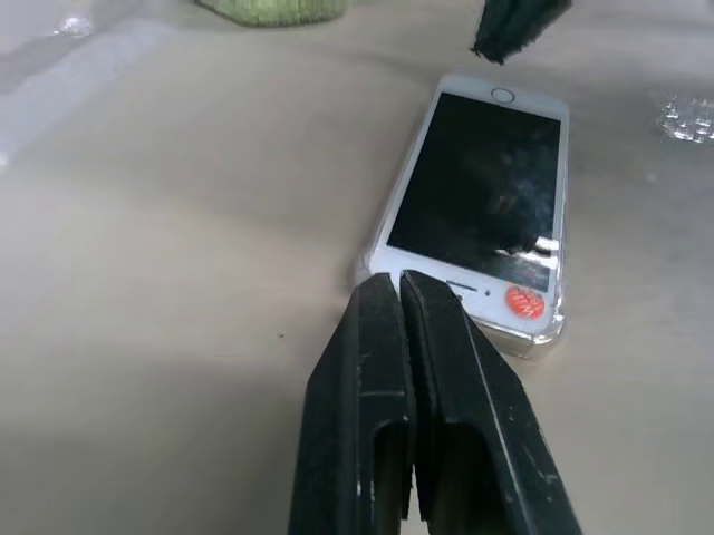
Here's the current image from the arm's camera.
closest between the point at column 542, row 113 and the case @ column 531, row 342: case @ column 531, row 342
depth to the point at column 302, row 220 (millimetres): 149
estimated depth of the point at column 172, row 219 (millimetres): 145
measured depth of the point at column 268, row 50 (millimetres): 228
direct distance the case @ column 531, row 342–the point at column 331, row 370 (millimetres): 73
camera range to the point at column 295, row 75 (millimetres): 212
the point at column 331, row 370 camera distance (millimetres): 65
